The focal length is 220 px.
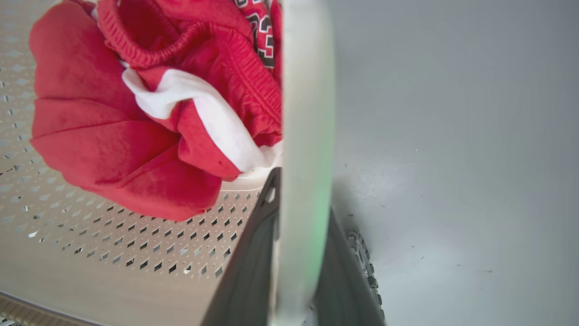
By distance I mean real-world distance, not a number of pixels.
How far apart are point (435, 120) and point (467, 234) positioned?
257 millimetres

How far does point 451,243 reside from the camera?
461 mm

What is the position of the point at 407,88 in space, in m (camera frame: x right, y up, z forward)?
(0.204, 0.123, 0.376)

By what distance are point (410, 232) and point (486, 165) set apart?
191mm

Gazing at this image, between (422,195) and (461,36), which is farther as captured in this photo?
(422,195)

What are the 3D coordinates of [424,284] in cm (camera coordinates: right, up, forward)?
(32.1, -29.1, 51.2)

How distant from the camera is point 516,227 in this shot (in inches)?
16.61

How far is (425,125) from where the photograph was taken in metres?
0.391

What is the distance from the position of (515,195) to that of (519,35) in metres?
0.278

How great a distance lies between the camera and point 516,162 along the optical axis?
38.1 centimetres

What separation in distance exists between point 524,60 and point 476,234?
1.078ft

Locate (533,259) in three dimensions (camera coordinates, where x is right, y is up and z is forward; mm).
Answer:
(520, -210, 438)

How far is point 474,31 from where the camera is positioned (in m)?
0.329

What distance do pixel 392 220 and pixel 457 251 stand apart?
15.8 cm

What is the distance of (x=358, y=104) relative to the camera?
40.0 cm

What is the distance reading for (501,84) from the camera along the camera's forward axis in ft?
1.134

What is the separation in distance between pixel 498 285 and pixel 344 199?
1.336 feet

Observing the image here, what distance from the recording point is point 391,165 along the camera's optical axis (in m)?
0.428

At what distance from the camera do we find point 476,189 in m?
0.413

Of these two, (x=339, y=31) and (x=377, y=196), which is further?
(x=377, y=196)

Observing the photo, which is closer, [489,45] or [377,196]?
[489,45]
